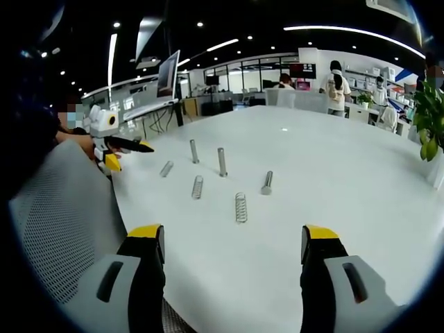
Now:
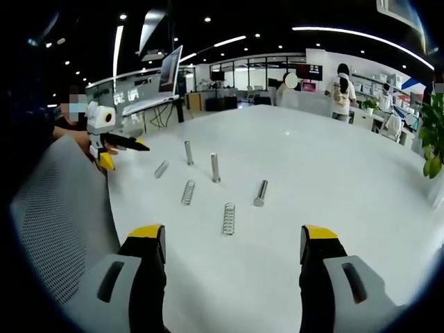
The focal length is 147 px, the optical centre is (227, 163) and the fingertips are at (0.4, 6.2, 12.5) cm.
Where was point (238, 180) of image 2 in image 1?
[245, 173]
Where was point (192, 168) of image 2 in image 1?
[198, 166]
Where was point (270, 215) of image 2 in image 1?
[277, 203]
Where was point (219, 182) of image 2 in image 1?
[226, 176]
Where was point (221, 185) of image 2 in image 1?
[229, 178]
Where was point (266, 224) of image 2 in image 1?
[275, 210]
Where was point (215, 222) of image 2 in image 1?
[227, 211]
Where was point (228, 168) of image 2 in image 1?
[233, 164]
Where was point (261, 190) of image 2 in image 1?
[267, 180]
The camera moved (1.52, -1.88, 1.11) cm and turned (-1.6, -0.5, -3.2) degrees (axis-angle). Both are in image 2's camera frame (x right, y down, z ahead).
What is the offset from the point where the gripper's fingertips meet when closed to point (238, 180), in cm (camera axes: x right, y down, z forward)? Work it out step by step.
In image 1: (245, 173)
Lens distortion: small
Without the rotation = (245, 173) rotated by (1.6, 0.5, 3.2) degrees = (246, 170)
Shift in y = 170 - 180 = -10 px
Pixels from centre = 170 - 163 = 7 px
Depth = (focal length · move down - pixels from centre · move ahead) / shift = (147 · (-1.88) - 7 · 1.11) / (-10) = (-276.36 - 7.77) / (-10) = -284.13 / (-10) = 28.4 cm
Right of the camera = (x - centre x) · depth / focal length = (238 - 227) · 28.4 / 147 = 2.1 cm
Down from the camera = (y - centre y) · depth / focal length = (180 - 163) · 28.4 / 147 = 3.3 cm
Offset = (right, down, depth) - fingertips = (2.1, 3.3, 28.4) - (0.4, 6.2, 12.5) = (1.7, -2.9, 15.9) cm
Would the fingertips close on that exact spot? no
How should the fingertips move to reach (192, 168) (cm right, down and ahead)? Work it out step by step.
In image 1: (198, 166)
Lens distortion: small
Without the rotation = (198, 166) rotated by (1.6, 0.5, 3.2) degrees = (199, 160)
Shift in y = 160 - 168 = -8 px, too small to triangulate
Depth by eye ≈ 33.2 cm
Right of the camera ≈ -8.1 cm
Down from the camera ≈ 1.3 cm
Offset = (right, down, depth) - fingertips = (-8.1, 1.3, 33.2) - (0.4, 6.2, 12.5) = (-8.5, -4.9, 20.7) cm
Would the fingertips close on that exact spot? no
